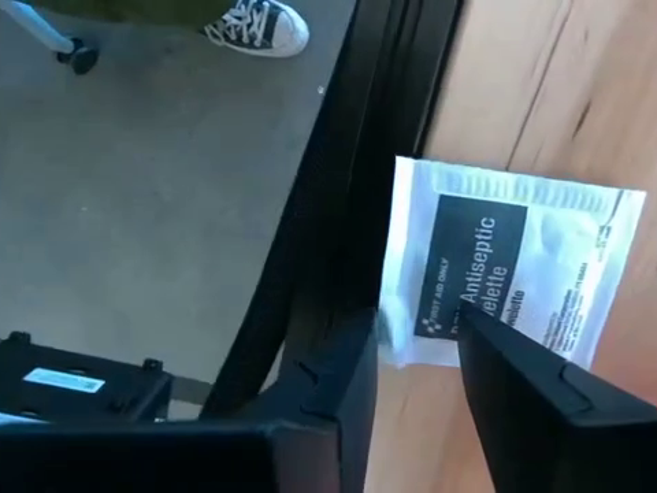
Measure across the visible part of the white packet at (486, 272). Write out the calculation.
Actual size ≈ 5.3 cm
Opposite edges: (385, 259), (615, 289)
Apparent size = sqrt((615 - 385)^2 + (289 - 259)^2) = 232 px
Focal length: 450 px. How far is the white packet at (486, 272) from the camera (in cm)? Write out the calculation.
Depth = focal length * actual size / apparent size = 450 * 5.3 / 232 = 10.3 cm
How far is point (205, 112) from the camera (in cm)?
77.7
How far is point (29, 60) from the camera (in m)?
0.752
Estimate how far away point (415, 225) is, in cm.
9.6
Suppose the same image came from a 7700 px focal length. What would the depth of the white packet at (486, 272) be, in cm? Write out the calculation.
Depth = focal length * actual size / apparent size = 7700 * 5.3 / 232 = 175.9 cm
